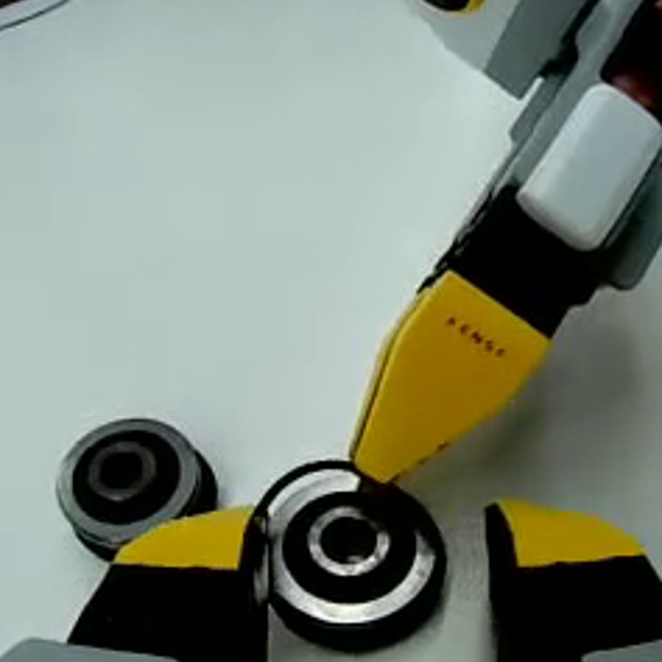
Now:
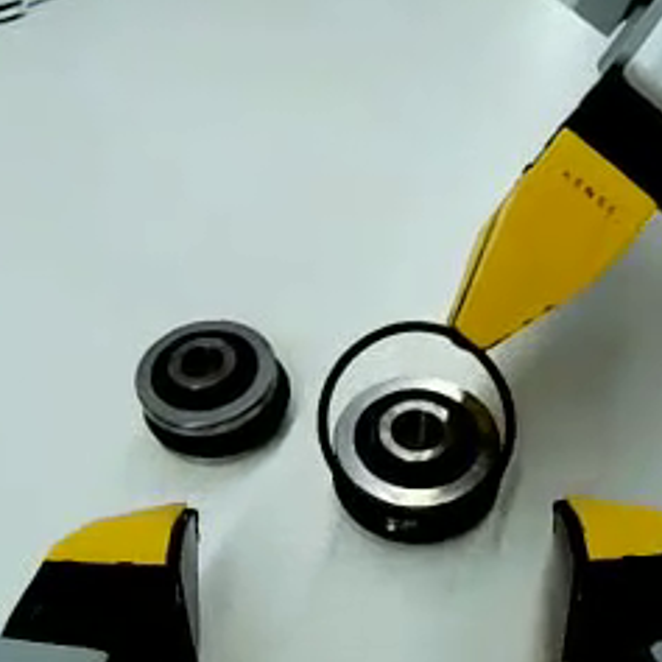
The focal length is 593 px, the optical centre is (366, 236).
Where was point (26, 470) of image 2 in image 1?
out of view
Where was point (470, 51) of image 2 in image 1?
[403, 81]
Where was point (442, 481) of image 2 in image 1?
[378, 594]
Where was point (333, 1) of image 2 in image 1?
[263, 31]
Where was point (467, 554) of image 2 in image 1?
[411, 657]
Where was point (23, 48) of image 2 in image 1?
out of view
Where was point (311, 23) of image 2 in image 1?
[239, 58]
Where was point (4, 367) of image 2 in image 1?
out of view
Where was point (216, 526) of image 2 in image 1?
hidden
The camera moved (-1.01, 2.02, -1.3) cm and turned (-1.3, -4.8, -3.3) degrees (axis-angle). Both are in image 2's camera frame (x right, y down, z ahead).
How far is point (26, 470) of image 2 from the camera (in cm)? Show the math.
Same point in image 1: out of view, so can't triangulate
Depth ≈ 14.7 cm
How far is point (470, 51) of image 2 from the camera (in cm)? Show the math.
Same point in image 1: (403, 81)
Lens distortion: too large to triangulate
Depth ≈ 44.8 cm
